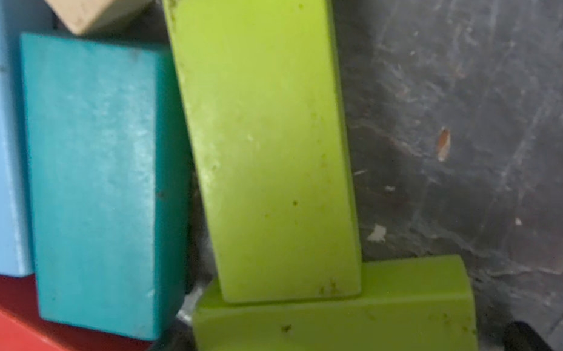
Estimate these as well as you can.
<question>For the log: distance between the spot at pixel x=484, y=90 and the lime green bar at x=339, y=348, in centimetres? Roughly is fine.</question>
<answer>~6 centimetres</answer>
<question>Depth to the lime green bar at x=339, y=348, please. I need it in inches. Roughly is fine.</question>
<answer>~3 inches</answer>
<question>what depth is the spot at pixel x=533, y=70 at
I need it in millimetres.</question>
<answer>~77 millimetres</answer>
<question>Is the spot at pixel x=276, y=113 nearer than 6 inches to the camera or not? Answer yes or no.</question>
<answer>yes</answer>
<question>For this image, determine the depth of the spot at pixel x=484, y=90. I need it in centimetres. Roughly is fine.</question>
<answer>~8 centimetres</answer>
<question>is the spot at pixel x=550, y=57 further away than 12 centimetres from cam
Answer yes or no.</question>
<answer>no</answer>
